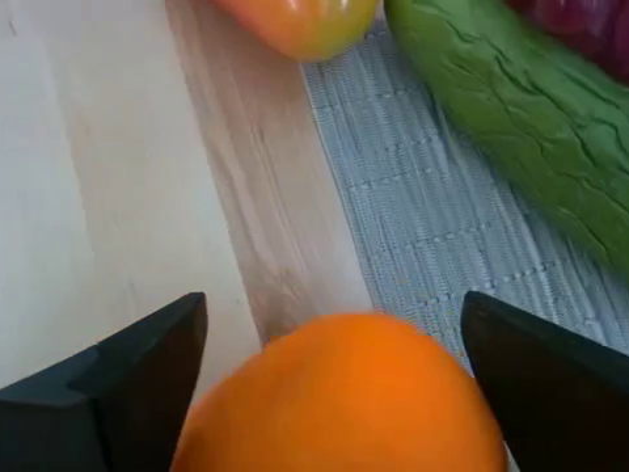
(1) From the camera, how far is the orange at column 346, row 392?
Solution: Around 8.1 centimeters
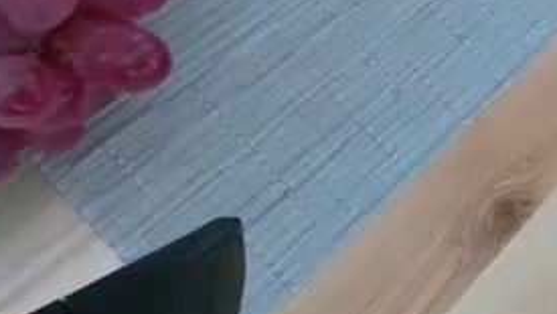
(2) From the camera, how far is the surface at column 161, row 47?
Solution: Around 17.9 centimeters
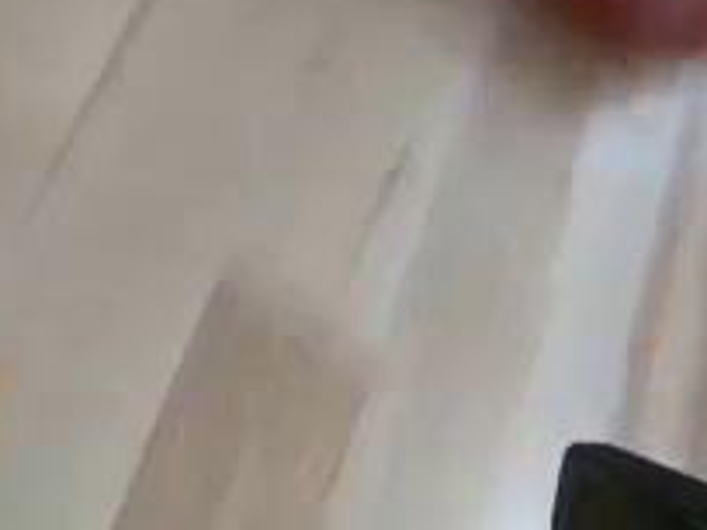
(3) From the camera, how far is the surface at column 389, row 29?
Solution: Around 30.8 centimeters
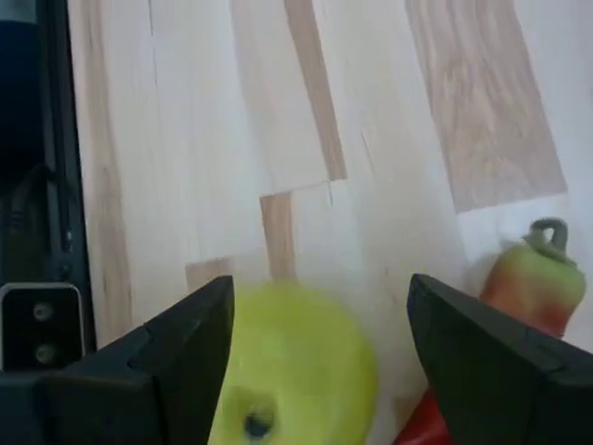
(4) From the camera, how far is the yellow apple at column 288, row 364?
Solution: Around 17.3 centimeters
